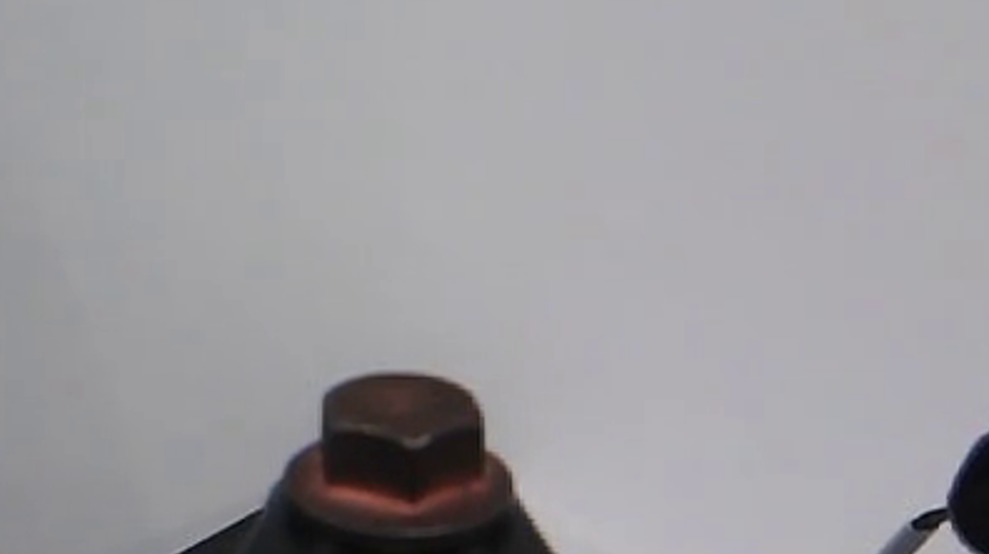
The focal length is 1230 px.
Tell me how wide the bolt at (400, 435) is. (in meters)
About 0.013 m

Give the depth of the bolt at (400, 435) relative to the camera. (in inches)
About 3.9 in

